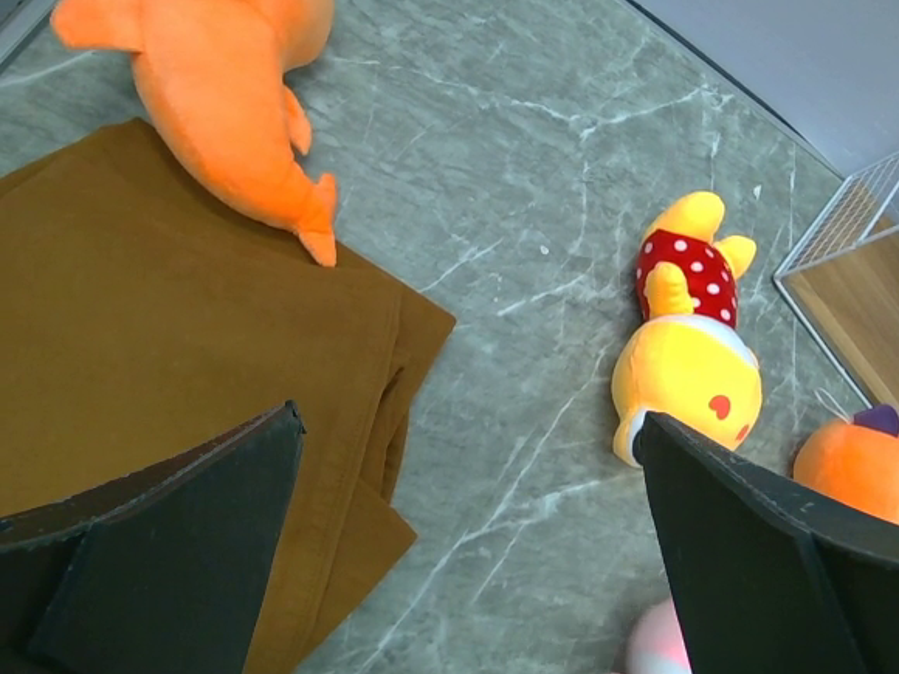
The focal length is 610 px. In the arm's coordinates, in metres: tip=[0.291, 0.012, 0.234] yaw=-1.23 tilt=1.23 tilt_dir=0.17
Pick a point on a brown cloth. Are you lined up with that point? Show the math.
Brown cloth: at (163, 316)
Spot straight below the gripper: (336, 477)
Error right in the picture ≈ -0.083 m
Error up in the picture ≈ 0.063 m
Picture right, in the arm's axes = (cos(yaw), sin(yaw)) = (cos(-1.23), sin(-1.23)) = (0.334, -0.942)
Picture up, in the arm's axes = (-sin(yaw), cos(yaw)) = (0.942, 0.334)
Move = error right · picture right + error up · picture up = -0.083 · (0.334, -0.942) + 0.063 · (0.942, 0.334) = (0.032, 0.099) m
Goal = tip + move = (0.291, 0.012) + (0.032, 0.099) = (0.323, 0.111) m
Length of the move = √(0.032² + 0.099²) = 0.104 m
Lined up (within 0.02 m)? 0.104 ≥ 0.02, so no
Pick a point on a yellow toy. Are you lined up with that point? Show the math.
Yellow toy: at (687, 369)
Spot straight below the gripper: (336, 477)
Error right in the picture ≈ 0.200 m
Error up in the picture ≈ 0.073 m
Picture right, in the arm's axes = (cos(yaw), sin(yaw)) = (cos(-1.23), sin(-1.23)) = (0.334, -0.942)
Picture up, in the arm's axes = (-sin(yaw), cos(yaw)) = (0.942, 0.334)
Move = error right · picture right + error up · picture up = 0.200 · (0.334, -0.942) + 0.073 · (0.942, 0.334) = (0.136, -0.164) m
Goal = tip + move = (0.291, 0.012) + (0.136, -0.164) = (0.427, -0.152) m
Length of the move = √(0.136² + (-0.164)²) = 0.213 m
Lined up (within 0.02 m)? 0.213 ≥ 0.02, so no
